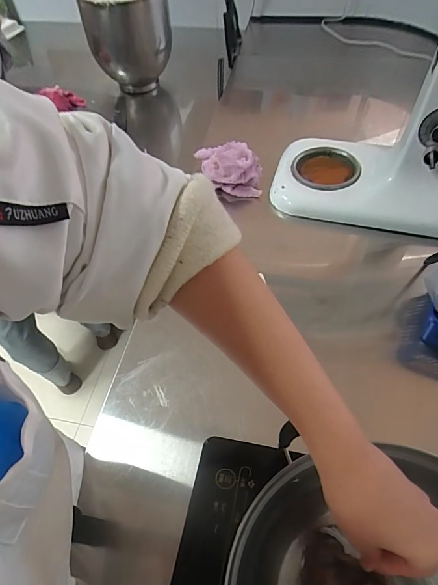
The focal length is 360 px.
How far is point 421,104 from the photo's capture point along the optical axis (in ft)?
2.025

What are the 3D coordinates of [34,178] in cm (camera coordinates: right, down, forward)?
(-8.6, -5.0, 18.2)

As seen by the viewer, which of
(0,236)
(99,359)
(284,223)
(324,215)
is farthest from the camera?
(99,359)

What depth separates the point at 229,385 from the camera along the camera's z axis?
522mm

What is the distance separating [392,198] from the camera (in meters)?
0.674

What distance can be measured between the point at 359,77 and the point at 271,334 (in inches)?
42.67

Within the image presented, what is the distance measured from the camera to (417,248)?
791 millimetres

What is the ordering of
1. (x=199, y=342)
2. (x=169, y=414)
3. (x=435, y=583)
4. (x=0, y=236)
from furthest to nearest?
(x=199, y=342) → (x=169, y=414) → (x=435, y=583) → (x=0, y=236)

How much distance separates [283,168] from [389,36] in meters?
0.543

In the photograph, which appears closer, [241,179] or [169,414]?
[169,414]

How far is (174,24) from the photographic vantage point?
4.057 feet

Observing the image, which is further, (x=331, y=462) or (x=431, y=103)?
(x=431, y=103)

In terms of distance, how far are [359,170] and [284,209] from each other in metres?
0.155

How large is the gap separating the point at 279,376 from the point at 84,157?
0.560ft

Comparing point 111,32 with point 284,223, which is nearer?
point 284,223

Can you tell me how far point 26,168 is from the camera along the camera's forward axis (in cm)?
18.0

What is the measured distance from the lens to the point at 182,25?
1.230 meters

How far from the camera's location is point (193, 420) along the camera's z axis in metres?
0.497

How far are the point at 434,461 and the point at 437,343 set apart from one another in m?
0.266

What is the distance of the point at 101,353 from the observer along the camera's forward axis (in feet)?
4.812

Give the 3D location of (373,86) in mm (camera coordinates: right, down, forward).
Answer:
(422, -538, 1111)

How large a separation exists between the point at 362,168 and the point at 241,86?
707 millimetres

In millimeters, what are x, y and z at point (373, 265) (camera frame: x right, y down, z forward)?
(349, -50, 848)
